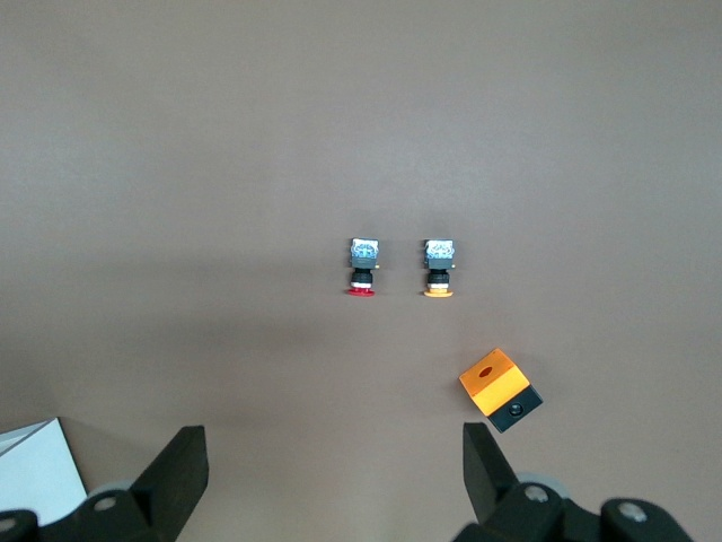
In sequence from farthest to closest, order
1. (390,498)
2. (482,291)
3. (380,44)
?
1. (390,498)
2. (482,291)
3. (380,44)

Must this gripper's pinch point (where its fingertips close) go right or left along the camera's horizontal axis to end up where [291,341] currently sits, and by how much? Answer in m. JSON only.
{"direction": "left", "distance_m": 0.092}

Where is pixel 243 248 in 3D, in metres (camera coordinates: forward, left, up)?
(0.598, 0.165, 0.033)

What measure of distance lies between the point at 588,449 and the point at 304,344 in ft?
1.49

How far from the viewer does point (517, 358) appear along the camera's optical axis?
0.63 m

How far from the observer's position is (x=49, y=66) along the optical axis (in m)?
0.56

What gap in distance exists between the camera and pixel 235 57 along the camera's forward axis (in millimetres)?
558

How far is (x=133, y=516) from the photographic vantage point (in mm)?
99

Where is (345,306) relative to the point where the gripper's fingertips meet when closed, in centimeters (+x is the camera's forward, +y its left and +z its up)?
(44.8, 1.5, 1.3)

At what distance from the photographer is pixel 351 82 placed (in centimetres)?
56.4

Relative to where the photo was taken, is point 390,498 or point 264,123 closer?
point 264,123

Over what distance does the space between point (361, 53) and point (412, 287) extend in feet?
1.03

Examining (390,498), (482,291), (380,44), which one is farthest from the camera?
(390,498)

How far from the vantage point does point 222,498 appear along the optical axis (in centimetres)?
65.6

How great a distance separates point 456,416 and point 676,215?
41.5 cm

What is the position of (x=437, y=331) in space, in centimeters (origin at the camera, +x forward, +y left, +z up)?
(61.9, -10.4, -8.3)

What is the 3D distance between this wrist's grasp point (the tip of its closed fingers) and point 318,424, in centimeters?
50.5

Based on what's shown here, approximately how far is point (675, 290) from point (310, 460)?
57.9cm

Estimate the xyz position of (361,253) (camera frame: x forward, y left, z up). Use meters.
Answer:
(0.581, 0.003, 0.026)

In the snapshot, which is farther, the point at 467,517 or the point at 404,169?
the point at 467,517

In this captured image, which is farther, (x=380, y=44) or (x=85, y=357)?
(x=85, y=357)

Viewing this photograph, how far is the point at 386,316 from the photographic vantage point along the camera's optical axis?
0.61 m

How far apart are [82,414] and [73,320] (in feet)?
0.47

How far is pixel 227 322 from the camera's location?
613mm

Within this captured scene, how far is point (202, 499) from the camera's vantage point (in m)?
0.66

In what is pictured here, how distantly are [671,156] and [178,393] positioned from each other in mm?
760

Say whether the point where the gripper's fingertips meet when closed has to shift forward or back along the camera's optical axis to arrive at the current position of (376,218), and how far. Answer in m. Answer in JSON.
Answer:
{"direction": "forward", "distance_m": 0.429}
